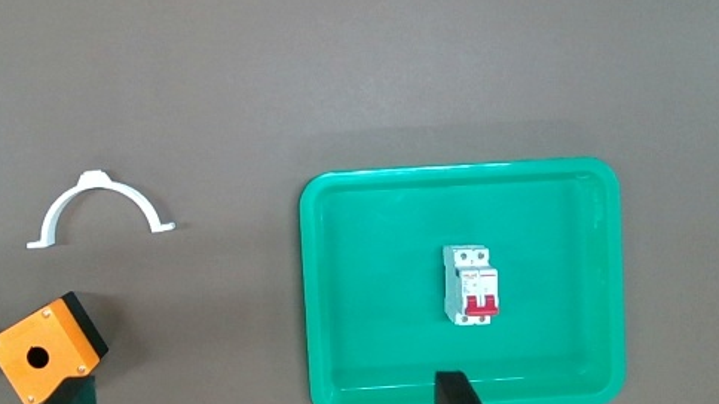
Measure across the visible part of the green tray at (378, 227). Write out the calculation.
Physical size ≈ 33.7 cm
Edges: (304, 299), (622, 280)
Size in pixels = √((622 − 304)² + (299 − 280)²) = 319 px
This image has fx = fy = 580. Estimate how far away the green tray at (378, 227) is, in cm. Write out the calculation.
Depth = focal length × physical size ÷ size in pixels = 580 × 33.7 ÷ 319 = 61.3 cm
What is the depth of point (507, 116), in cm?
61.5
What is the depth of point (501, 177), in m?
0.604
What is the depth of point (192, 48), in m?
0.606
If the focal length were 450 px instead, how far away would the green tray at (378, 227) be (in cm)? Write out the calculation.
Depth = focal length × physical size ÷ size in pixels = 450 × 33.7 ÷ 319 = 47.5 cm
